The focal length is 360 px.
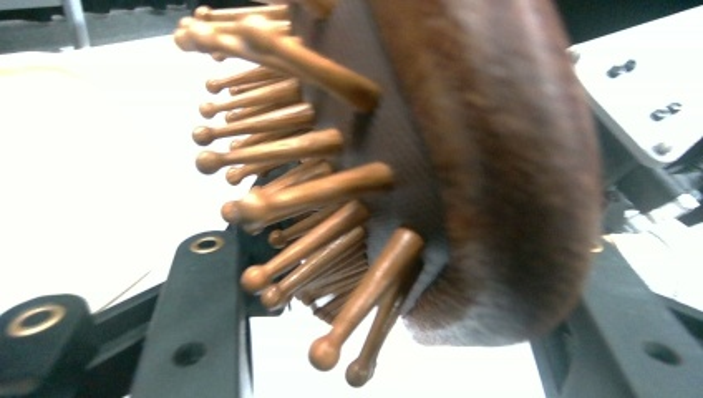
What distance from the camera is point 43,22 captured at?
1681mm

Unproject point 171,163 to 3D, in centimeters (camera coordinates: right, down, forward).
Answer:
(-15.1, -3.0, 30.3)

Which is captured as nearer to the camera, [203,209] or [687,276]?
[203,209]

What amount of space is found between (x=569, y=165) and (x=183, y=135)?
0.353 m

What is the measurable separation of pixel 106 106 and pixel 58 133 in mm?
37

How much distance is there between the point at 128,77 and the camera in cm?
39.7

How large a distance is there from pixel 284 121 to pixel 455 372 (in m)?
0.209

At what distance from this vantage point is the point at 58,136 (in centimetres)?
20.0

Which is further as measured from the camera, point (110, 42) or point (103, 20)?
point (103, 20)

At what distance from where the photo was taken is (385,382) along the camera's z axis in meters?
0.210

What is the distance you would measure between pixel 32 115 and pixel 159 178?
0.103m

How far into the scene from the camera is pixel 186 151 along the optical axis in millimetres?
319

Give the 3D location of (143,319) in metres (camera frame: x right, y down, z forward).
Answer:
(-0.041, 0.024, 0.070)

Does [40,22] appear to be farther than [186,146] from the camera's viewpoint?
Yes

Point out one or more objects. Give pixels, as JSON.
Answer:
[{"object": "wooden bristle pins", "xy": [290, 199]}]

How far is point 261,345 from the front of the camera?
0.207 metres

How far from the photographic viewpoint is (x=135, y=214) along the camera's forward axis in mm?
245

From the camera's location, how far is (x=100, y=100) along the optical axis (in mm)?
184
